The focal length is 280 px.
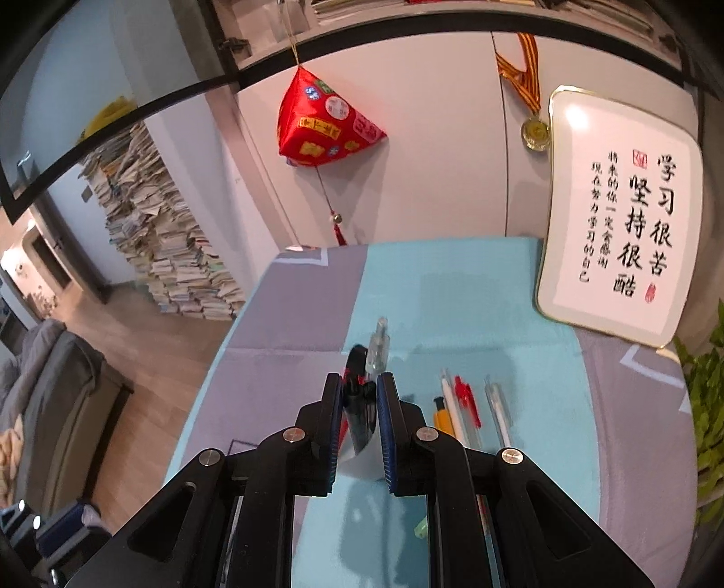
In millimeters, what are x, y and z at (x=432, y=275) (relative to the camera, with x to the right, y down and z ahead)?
(90, -42, 339)

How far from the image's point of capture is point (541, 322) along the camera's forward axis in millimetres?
251

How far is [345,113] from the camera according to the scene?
1.241ft

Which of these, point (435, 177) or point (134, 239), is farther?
point (134, 239)

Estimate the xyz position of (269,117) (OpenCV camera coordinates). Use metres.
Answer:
(-0.192, -0.405, 0.465)

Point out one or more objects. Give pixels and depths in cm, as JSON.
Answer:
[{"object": "black pen", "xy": [358, 416], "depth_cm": 13.1}]

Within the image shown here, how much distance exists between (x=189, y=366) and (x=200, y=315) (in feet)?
0.997

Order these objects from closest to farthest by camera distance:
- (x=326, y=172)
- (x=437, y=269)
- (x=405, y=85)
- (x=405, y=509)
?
1. (x=405, y=509)
2. (x=437, y=269)
3. (x=405, y=85)
4. (x=326, y=172)

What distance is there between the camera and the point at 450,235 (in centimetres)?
60.3

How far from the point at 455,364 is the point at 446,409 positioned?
0.157ft

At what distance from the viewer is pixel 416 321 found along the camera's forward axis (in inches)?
11.78

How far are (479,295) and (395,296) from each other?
100 mm

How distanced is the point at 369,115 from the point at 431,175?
0.568ft

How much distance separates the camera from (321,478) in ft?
0.222

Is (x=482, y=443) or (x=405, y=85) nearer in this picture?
(x=482, y=443)

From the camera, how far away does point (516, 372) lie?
22.8 centimetres

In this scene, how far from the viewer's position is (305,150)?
0.376 m

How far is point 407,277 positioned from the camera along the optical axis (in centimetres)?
34.8
